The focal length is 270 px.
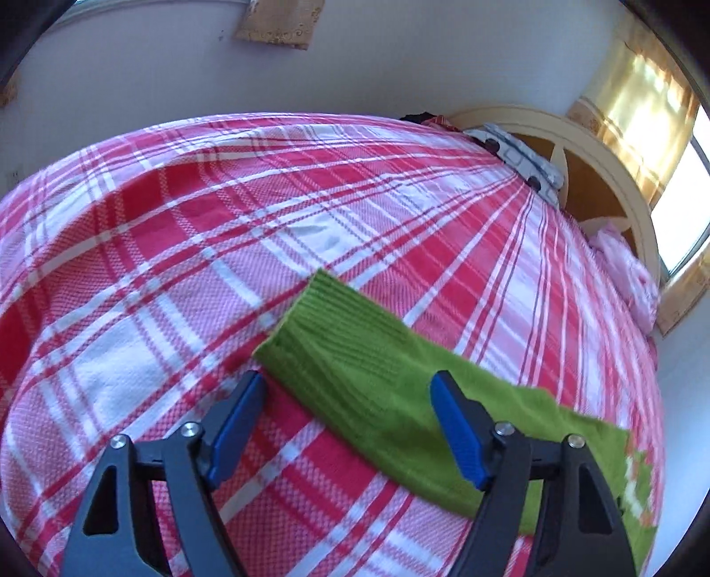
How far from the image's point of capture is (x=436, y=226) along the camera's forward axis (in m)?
0.260

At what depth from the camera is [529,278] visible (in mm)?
289

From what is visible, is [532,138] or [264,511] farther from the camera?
[532,138]

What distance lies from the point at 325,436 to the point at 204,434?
0.184ft

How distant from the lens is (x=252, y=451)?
0.093 metres

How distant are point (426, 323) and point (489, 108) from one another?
5.468ft

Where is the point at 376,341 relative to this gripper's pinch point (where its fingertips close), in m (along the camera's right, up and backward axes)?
(0.015, 0.015, -0.007)

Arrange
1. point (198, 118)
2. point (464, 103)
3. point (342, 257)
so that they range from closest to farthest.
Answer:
1. point (342, 257)
2. point (198, 118)
3. point (464, 103)

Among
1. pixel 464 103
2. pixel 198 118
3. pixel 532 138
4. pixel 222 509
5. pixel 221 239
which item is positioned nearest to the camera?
pixel 222 509

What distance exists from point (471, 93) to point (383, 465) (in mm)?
1835

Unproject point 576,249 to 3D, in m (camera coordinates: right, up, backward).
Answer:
(0.736, 0.173, -0.630)

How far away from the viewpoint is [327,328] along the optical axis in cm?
13.2

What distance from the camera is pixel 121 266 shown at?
0.110 metres

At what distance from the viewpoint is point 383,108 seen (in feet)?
4.806

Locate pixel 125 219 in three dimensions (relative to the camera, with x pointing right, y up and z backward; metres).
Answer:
(-0.135, 0.051, -0.120)

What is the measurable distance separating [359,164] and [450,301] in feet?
0.630

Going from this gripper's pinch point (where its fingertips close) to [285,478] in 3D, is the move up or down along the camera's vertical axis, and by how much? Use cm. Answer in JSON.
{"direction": "down", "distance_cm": 3.5}

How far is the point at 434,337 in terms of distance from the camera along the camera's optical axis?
6.58 inches

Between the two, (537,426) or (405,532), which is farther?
(537,426)

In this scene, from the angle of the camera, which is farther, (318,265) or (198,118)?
(198,118)

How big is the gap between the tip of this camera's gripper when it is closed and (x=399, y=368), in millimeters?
27

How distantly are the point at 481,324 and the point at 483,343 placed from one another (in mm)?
19

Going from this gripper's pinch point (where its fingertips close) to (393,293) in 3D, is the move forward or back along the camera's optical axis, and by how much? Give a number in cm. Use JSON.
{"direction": "forward", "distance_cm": 4.5}

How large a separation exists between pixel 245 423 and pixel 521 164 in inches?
54.78

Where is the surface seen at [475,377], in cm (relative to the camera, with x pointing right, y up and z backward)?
(7.9, -4.5, -14.9)

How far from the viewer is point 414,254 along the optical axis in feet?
0.701

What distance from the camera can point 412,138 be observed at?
19.20 inches
